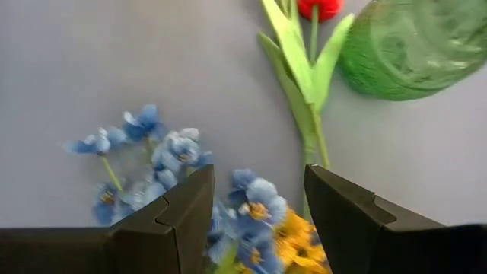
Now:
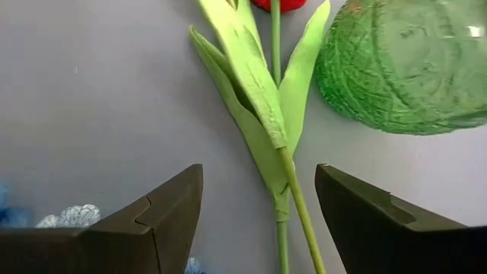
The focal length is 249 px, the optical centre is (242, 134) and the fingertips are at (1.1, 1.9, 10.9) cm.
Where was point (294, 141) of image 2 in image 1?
[320, 100]
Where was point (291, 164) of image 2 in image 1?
[316, 116]
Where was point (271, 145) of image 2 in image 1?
[303, 102]
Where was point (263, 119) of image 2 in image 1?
[300, 86]
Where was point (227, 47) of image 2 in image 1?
[282, 42]
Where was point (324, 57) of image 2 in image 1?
[344, 50]
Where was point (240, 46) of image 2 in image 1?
[290, 41]
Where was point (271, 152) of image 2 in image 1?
[303, 107]
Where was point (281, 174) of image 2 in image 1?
[309, 121]
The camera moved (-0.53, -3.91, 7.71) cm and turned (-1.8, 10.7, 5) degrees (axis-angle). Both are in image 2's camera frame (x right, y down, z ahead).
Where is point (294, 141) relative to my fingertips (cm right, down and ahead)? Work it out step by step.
In image 1: (320, 100)
Lens distortion: small
Without the rotation = (320, 100) rotated by (1.8, -10.7, -5) degrees = (268, 89)
Parallax in y = 89 - 141 = -52 px
Pixels from centre = 89 - 134 = -45 px
Depth = (focal length × move down - pixels from centre × move ahead) / parallax = (249 × (-3.91) - (-45) × 7.71) / (-52) = (-973.59 - (-346.95)) / (-52) = -626.64 / (-52) = 12.1 cm
Right of the camera = (x - centre x) × depth / focal length = (294 - 242) × 12.1 / 249 = 2.5 cm
Down from the camera = (y - centre y) × depth / focal length = (141 - 134) × 12.1 / 249 = 0.3 cm
From the fingertips = (right, down, depth) - fingertips = (2.5, 0.3, 12.1) - (1.1, 1.9, 10.9) = (1.4, -1.6, 1.2) cm
If I closed now, would that point be between the fingertips? no
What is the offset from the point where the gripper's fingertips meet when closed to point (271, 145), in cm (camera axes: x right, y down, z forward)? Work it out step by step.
In image 1: (303, 102)
Lens distortion: small
Without the rotation = (303, 102) rotated by (1.8, -10.7, -5) degrees = (252, 92)
Parallax in y = 92 - 145 = -53 px
Pixels from centre = 92 - 134 = -42 px
Depth = (focal length × move down - pixels from centre × move ahead) / parallax = (249 × (-3.91) - (-42) × 7.71) / (-53) = (-973.59 - (-323.82)) / (-53) = -649.77 / (-53) = 12.3 cm
Right of the camera = (x - centre x) × depth / focal length = (271 - 242) × 12.3 / 249 = 1.4 cm
Down from the camera = (y - centre y) × depth / focal length = (145 - 134) × 12.3 / 249 = 0.5 cm
From the fingertips = (right, down, depth) - fingertips = (1.4, 0.5, 12.3) - (1.1, 1.9, 10.9) = (0.3, -1.4, 1.4) cm
If I closed now, would that point be between the fingertips? no
